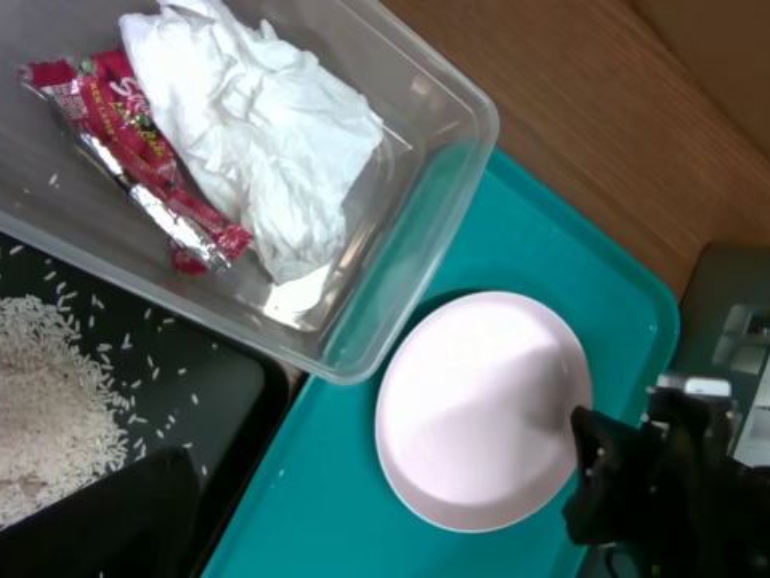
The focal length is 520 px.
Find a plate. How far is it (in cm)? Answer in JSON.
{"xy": [486, 382], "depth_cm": 42.7}
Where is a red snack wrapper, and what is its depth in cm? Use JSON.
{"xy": [90, 85], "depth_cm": 27.1}
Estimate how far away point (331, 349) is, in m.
0.353
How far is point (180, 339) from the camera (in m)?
0.330
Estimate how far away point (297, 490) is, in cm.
36.8
